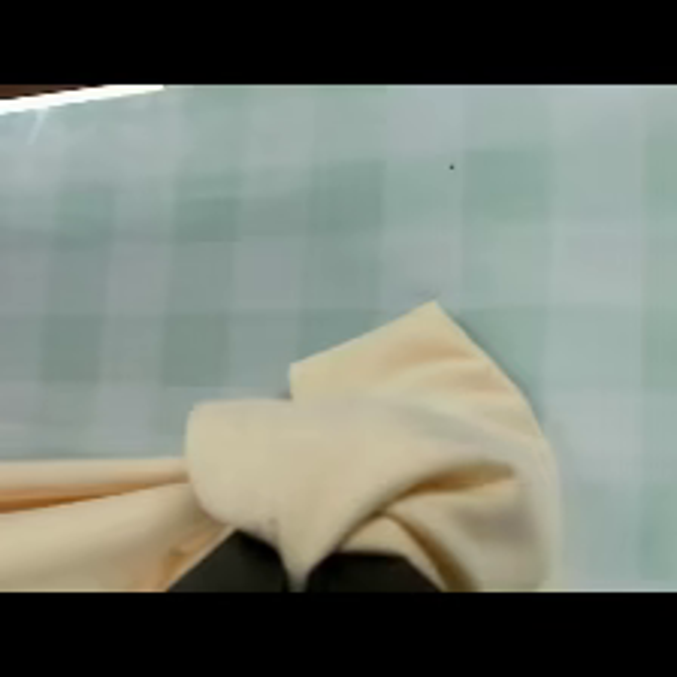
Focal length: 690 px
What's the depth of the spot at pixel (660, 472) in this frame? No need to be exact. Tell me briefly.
Estimated at 12 inches.

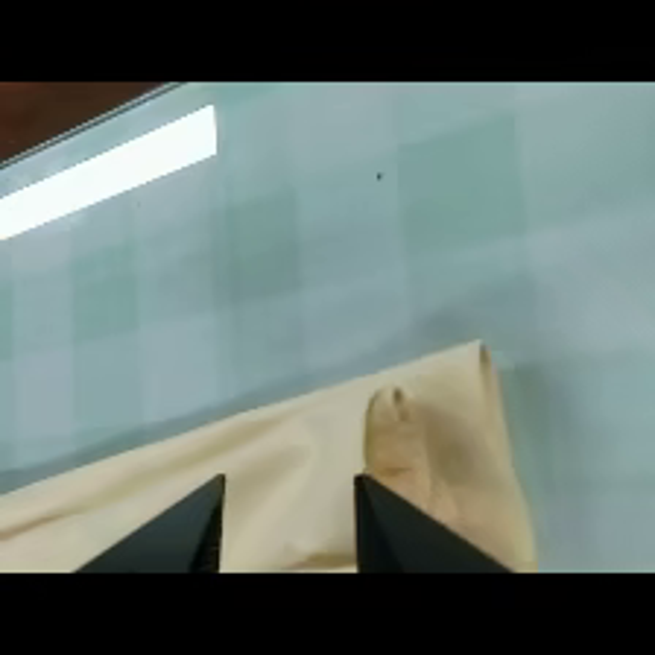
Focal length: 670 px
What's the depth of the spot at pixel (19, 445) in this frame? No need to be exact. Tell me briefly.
Estimated at 13 inches.

